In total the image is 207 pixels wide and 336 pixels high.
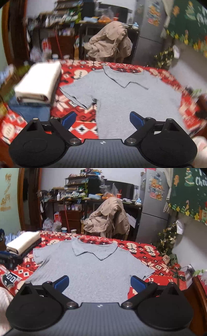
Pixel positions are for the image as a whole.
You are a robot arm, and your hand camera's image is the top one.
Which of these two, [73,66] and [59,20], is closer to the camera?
[73,66]

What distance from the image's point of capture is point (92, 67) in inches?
21.22

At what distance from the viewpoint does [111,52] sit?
1.020m

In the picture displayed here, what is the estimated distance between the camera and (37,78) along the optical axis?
28.5 centimetres

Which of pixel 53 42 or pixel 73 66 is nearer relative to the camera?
pixel 73 66

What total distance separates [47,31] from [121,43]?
4.936ft

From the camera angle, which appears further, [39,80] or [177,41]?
[177,41]

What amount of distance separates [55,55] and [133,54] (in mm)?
1511

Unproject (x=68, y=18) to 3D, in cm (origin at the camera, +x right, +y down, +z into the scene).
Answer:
(-62.5, -130.0, 129.7)

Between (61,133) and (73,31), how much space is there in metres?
1.885

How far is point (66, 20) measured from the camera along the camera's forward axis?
1288 millimetres

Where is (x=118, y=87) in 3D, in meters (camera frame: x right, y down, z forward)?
(0.069, -0.014, 0.422)

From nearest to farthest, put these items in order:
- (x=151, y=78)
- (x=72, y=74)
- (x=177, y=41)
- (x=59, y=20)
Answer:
(x=72, y=74)
(x=151, y=78)
(x=177, y=41)
(x=59, y=20)

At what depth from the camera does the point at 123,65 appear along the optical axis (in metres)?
0.618

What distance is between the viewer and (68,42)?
1546 millimetres

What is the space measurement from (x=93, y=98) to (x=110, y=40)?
0.887m

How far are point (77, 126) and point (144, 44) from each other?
1.701m

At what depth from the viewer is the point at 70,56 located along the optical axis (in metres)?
1.736

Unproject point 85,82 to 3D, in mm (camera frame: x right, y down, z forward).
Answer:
(-77, -35, 414)

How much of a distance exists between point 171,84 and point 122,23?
3.006 feet

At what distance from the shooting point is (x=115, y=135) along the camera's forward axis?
0.825ft

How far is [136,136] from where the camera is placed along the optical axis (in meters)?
0.065

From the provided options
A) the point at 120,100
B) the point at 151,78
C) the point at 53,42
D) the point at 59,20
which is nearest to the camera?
the point at 120,100
